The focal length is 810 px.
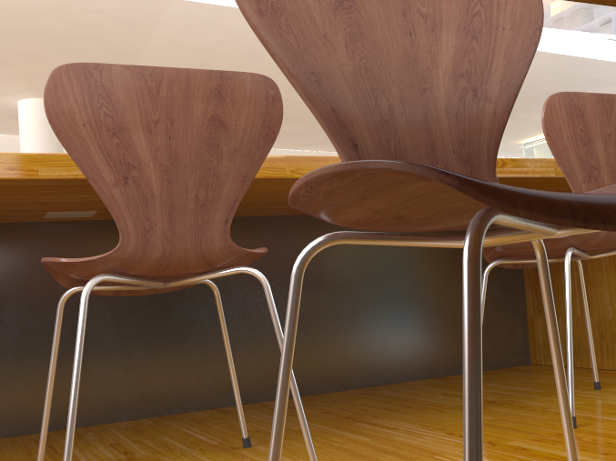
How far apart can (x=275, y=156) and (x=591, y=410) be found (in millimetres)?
902

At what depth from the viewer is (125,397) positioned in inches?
88.8

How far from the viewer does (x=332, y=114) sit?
2.65 ft

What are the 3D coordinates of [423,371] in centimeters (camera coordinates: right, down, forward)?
(38, 46, 263)

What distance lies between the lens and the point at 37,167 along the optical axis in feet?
5.01

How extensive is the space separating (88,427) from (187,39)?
568 cm

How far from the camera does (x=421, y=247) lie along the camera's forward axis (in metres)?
2.68

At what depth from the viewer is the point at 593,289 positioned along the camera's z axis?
2.51 metres

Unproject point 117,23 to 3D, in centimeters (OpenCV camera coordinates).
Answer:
(-158, -173, 691)

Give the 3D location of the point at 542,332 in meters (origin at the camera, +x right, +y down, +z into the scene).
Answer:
(0.81, 0.35, 2.75)

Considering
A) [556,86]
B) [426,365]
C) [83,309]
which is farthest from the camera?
[556,86]

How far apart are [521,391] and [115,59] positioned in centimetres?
643

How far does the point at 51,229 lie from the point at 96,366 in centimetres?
39

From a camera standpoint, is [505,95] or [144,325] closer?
[505,95]

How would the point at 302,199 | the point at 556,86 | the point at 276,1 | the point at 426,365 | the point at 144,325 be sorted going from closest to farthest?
the point at 302,199 < the point at 276,1 < the point at 144,325 < the point at 426,365 < the point at 556,86

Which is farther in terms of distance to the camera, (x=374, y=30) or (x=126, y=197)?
(x=126, y=197)

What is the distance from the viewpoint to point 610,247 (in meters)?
1.78

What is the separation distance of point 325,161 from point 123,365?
91cm

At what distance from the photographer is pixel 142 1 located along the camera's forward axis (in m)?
6.52

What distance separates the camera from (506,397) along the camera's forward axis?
2.07 m

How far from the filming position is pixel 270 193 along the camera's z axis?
1946 mm

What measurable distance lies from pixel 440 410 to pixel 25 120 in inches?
303
